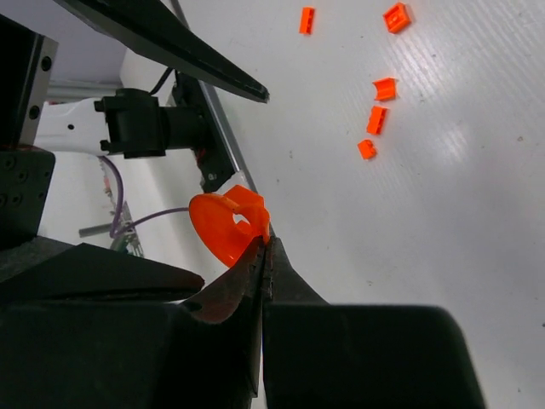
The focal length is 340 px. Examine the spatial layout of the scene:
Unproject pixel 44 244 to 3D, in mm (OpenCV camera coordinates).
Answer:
(-101, 18, 142)

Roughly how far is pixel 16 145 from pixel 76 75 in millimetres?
697

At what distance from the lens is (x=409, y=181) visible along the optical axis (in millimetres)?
286

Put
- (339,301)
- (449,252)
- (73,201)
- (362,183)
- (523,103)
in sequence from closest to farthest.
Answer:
1. (523,103)
2. (449,252)
3. (362,183)
4. (339,301)
5. (73,201)

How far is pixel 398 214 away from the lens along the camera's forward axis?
298 mm

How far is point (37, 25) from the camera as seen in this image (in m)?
0.571

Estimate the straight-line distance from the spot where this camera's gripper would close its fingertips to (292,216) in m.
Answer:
0.257

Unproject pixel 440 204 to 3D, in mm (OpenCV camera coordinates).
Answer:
(130, 2, 269)

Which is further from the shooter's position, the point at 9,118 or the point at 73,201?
the point at 73,201

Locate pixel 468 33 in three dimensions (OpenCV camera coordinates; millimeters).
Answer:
(134, -120, 234)

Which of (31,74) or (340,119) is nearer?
(31,74)

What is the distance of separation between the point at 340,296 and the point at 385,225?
10.4 centimetres

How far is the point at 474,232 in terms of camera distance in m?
0.252

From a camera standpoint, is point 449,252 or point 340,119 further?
point 340,119

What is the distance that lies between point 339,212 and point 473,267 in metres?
0.134

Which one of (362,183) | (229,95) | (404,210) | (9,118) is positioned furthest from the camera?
(229,95)

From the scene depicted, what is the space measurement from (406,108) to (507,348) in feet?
0.657

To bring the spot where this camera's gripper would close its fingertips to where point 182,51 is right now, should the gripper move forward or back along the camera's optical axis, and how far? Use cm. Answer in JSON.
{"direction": "back", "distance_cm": 4.1}

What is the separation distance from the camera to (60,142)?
38.1cm

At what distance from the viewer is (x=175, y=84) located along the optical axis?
1.793 feet

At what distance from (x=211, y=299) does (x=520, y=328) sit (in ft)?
0.845

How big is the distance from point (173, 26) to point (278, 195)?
32.0 centimetres

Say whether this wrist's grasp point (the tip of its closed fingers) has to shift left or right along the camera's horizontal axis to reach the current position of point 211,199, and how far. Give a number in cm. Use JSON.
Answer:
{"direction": "left", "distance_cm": 2.6}

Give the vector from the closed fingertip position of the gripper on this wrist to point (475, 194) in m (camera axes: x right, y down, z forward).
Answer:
(0.152, -0.024, 0.098)

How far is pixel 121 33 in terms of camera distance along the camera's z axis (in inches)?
4.12

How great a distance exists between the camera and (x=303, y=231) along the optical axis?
39.6 cm

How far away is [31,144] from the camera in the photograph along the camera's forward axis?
0.138 meters
